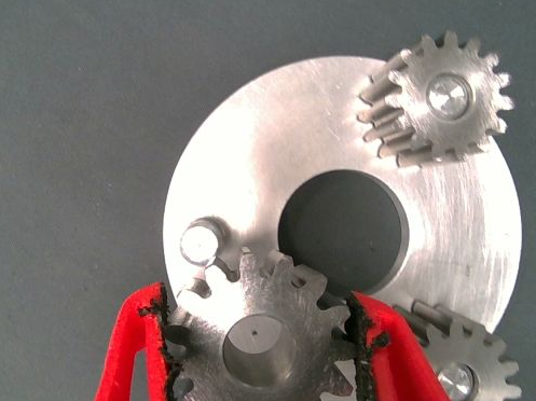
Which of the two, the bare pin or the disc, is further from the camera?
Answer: the disc
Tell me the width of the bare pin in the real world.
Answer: 1.2 centimeters
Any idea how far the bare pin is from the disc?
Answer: 10.4 centimeters
